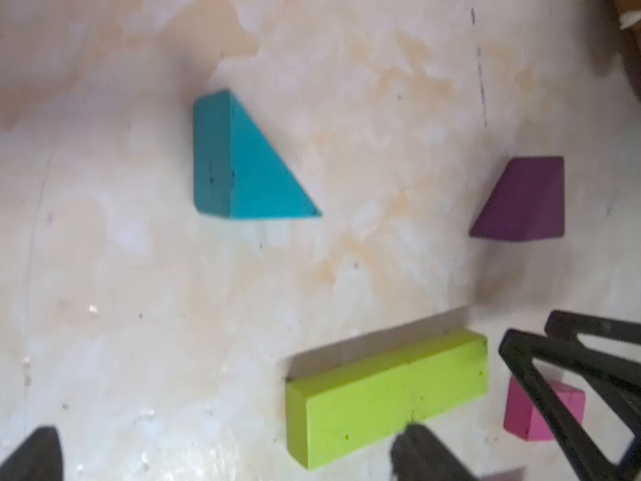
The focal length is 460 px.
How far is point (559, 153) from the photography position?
13.14 inches

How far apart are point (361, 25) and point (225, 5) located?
7.2cm

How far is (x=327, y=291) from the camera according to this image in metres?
0.220

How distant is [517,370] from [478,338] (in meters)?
0.021

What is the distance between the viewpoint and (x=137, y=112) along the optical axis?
0.154 metres

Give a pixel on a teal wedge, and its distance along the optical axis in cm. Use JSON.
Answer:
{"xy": [240, 166], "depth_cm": 15.1}

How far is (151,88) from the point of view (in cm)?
15.7

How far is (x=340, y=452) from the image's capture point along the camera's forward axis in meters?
0.213

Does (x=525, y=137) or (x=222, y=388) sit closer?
(x=222, y=388)

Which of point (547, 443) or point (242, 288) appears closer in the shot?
point (242, 288)

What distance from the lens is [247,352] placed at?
0.196 m

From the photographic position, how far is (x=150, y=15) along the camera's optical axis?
153 millimetres

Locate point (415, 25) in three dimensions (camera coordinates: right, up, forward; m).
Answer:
(0.046, 0.102, 0.239)

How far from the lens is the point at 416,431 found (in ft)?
0.331

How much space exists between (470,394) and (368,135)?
0.136 metres

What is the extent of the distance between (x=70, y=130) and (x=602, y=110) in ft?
1.174

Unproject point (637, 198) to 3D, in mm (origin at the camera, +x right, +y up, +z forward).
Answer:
(232, 33, 406)

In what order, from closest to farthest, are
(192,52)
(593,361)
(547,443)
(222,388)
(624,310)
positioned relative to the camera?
(192,52) < (222,388) < (593,361) < (547,443) < (624,310)
